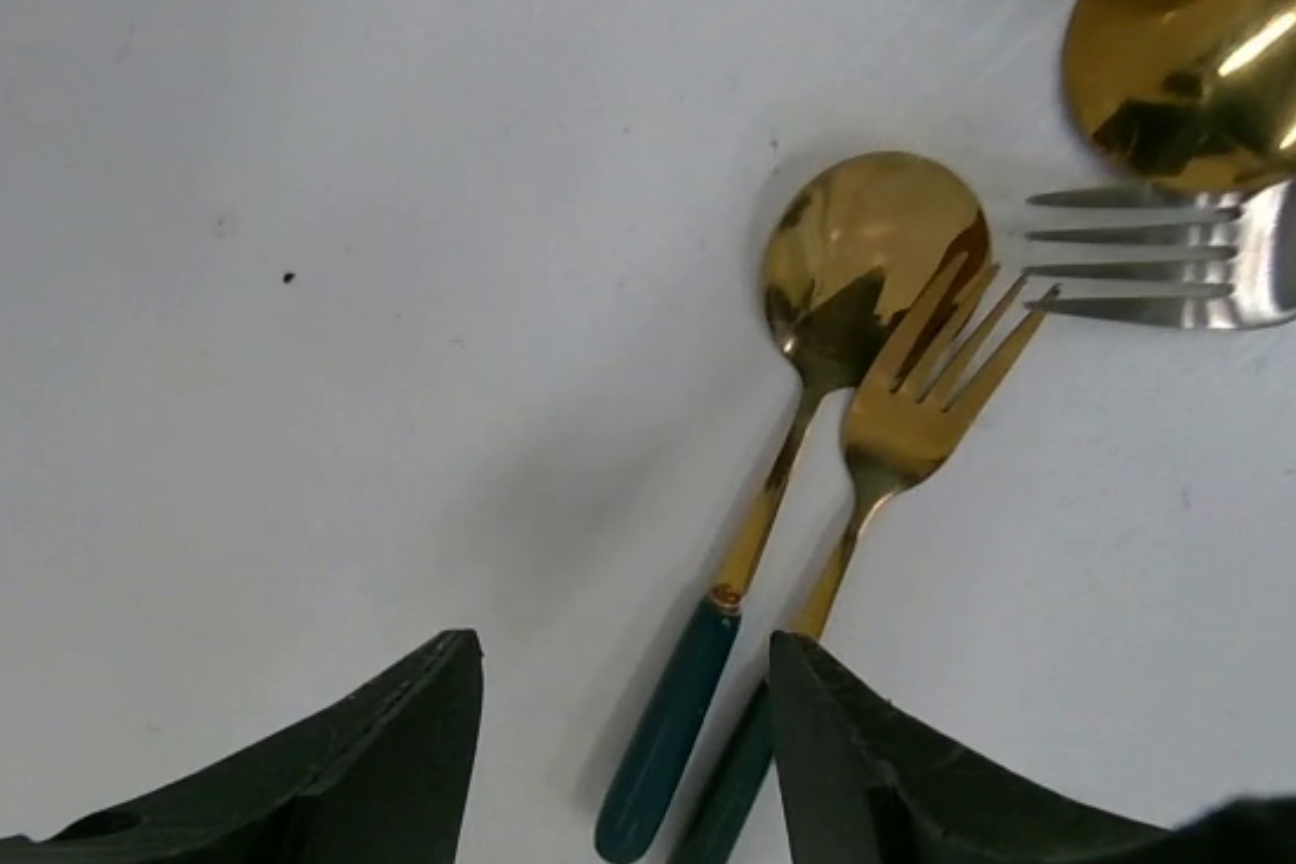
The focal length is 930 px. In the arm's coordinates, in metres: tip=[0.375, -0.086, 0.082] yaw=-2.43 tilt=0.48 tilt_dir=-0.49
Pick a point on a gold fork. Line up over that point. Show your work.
Gold fork: pixel (912, 414)
Going straight down, the gripper lands at: (679, 503)
Offset right in the picture ≈ 0.048 m
Offset up in the picture ≈ 0.025 m
Picture right, in the arm's axes = (cos(yaw), sin(yaw)) = (cos(-2.43), sin(-2.43)) = (-0.757, -0.653)
Picture up, in the arm's axes = (-sin(yaw), cos(yaw)) = (0.653, -0.757)
Move = offset right × picture right + offset up × picture up = 0.048 × (-0.757, -0.653) + 0.025 × (0.653, -0.757) = (-0.020, -0.050) m
Goal = tip + move = (0.375, -0.086) + (-0.020, -0.050) = (0.355, -0.136) m
Distance to move = √((-0.020)² + (-0.050)²) = 0.054 m
Lined up before moving (within 0.02 m)? 0.054 ≥ 0.02, so no
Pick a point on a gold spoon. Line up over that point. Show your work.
Gold spoon: pixel (869, 230)
Going straight down, the gripper lands at: (679, 503)
Offset right in the picture ≈ 0.036 m
Offset up in the picture ≈ 0.060 m
Picture right, in the arm's axes = (cos(yaw), sin(yaw)) = (cos(-2.43), sin(-2.43)) = (-0.757, -0.653)
Picture up, in the arm's axes = (-sin(yaw), cos(yaw)) = (0.653, -0.757)
Move = offset right × picture right + offset up × picture up = 0.036 × (-0.757, -0.653) + 0.060 × (0.653, -0.757) = (0.012, -0.069) m
Goal = tip + move = (0.375, -0.086) + (0.012, -0.069) = (0.387, -0.155) m
Distance to move = √(0.012² + (-0.069)²) = 0.070 m
Lined up before moving (within 0.02 m)? 0.070 ≥ 0.02, so no
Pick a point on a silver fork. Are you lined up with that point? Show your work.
Silver fork: pixel (1231, 260)
Going straight down, the gripper lands at: (679, 503)
Offset right in the picture ≈ 0.098 m
Offset up in the picture ≈ 0.055 m
Picture right, in the arm's axes = (cos(yaw), sin(yaw)) = (cos(-2.43), sin(-2.43)) = (-0.757, -0.653)
Picture up, in the arm's axes = (-sin(yaw), cos(yaw)) = (0.653, -0.757)
Move = offset right × picture right + offset up × picture up = 0.098 × (-0.757, -0.653) + 0.055 × (0.653, -0.757) = (-0.038, -0.106) m
Goal = tip + move = (0.375, -0.086) + (-0.038, -0.106) = (0.337, -0.192) m
Distance to move = √((-0.038)² + (-0.106)²) = 0.113 m
Lined up (within 0.02 m)? 0.113 ≥ 0.02, so no
